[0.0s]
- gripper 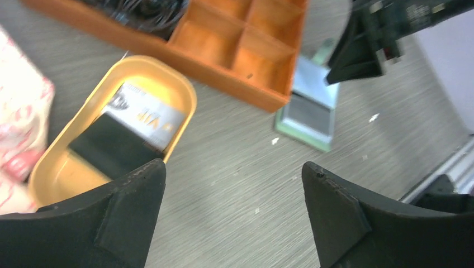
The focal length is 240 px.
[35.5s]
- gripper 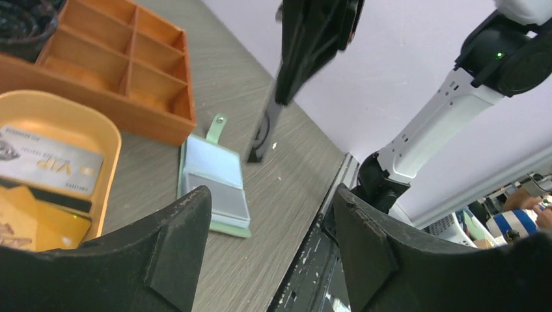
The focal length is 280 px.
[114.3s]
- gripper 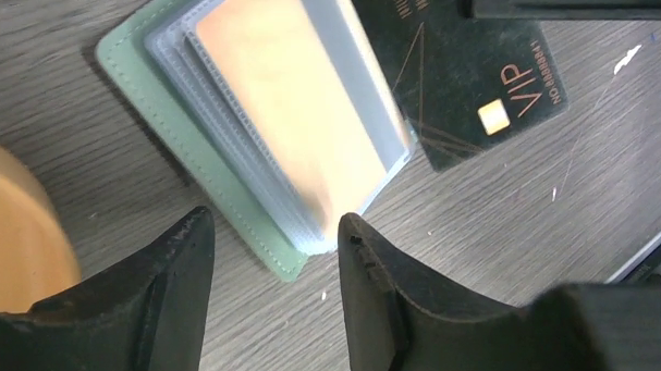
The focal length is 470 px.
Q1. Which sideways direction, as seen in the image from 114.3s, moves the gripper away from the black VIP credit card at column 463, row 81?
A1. Left

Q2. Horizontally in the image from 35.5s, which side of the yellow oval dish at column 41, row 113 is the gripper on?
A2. Right

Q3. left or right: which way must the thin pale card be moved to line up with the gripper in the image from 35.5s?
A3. Right

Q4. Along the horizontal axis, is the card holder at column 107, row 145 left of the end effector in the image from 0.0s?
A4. Yes

